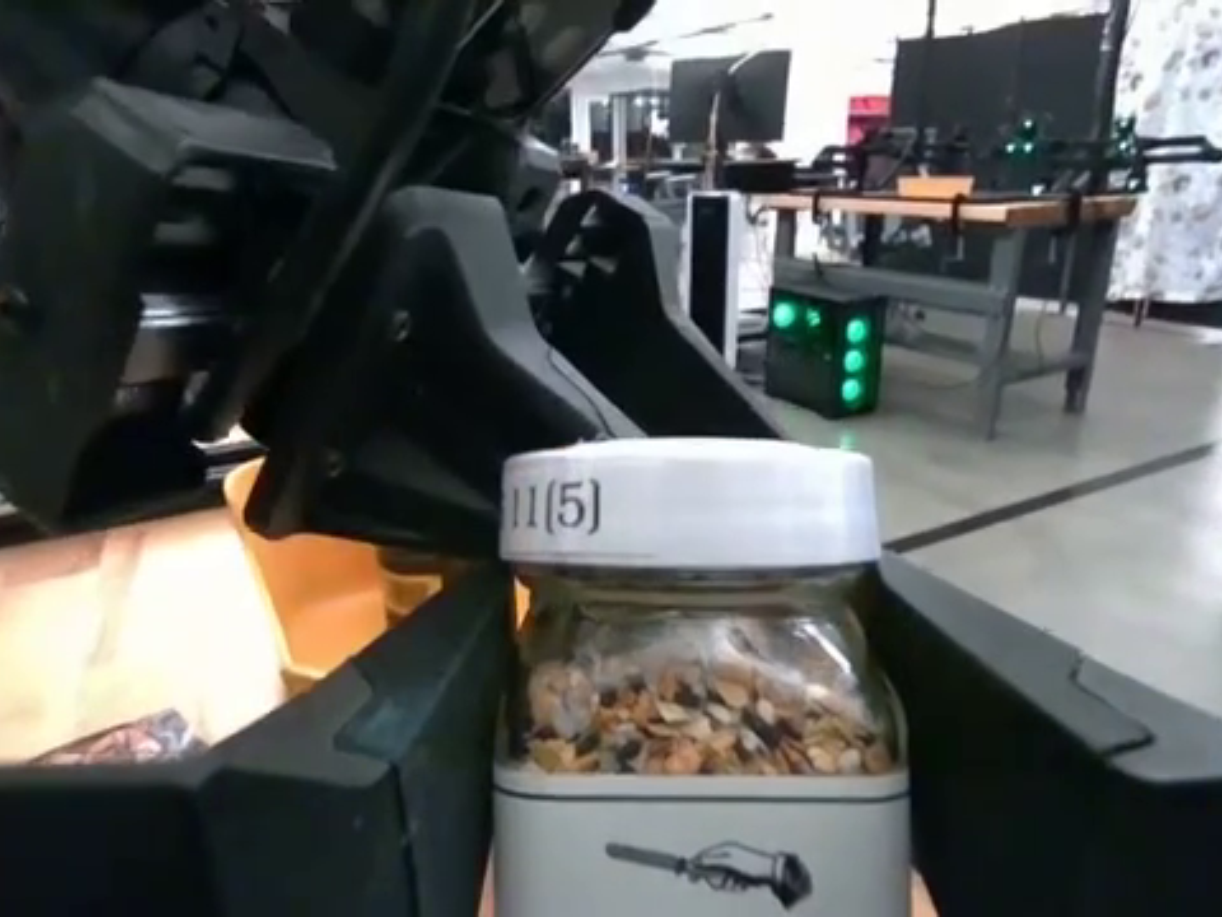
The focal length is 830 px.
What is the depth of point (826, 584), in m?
0.09
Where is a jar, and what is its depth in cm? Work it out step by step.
Pixel: (701, 765)
Edges: (518, 677), (882, 677)
Size in the image = 882 - 518 = 364 px
Actual size ≈ 3.8 cm
Depth = focal length × actual size / size in the image = 830 × 3.8 / 364 = 8.7 cm
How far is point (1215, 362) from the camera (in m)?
4.04
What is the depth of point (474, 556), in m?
0.14
